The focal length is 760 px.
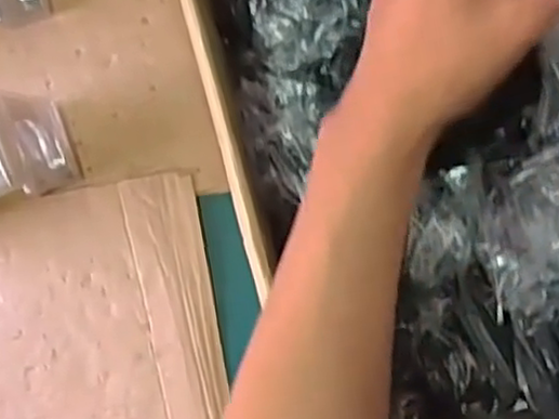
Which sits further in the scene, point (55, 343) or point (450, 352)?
point (55, 343)

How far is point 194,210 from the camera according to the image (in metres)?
0.599

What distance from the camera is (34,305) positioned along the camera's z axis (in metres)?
0.610

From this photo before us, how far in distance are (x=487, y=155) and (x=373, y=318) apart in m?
0.249

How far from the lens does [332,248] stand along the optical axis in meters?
0.317

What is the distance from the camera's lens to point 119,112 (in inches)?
23.95

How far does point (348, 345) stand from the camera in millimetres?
321

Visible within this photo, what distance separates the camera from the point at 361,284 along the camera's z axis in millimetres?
324

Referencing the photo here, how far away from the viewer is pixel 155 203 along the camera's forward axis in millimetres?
599

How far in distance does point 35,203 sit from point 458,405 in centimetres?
36.3

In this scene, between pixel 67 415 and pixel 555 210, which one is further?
pixel 67 415

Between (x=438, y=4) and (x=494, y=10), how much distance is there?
22mm

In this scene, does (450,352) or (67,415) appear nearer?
(450,352)

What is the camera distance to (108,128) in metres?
0.609

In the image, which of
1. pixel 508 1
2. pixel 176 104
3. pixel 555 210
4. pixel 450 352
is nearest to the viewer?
pixel 508 1

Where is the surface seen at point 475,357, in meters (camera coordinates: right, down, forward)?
(0.142, 0.108, 0.551)

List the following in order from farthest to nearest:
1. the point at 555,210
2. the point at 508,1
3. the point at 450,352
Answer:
1. the point at 450,352
2. the point at 555,210
3. the point at 508,1

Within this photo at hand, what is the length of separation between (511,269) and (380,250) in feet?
0.585

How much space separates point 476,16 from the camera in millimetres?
308

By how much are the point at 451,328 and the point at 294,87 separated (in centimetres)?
21.1

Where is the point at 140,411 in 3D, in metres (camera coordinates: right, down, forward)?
(-0.112, 0.162, 0.598)

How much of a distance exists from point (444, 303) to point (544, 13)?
29.8cm

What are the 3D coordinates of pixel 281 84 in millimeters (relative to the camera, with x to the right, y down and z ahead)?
(1, -90, 555)
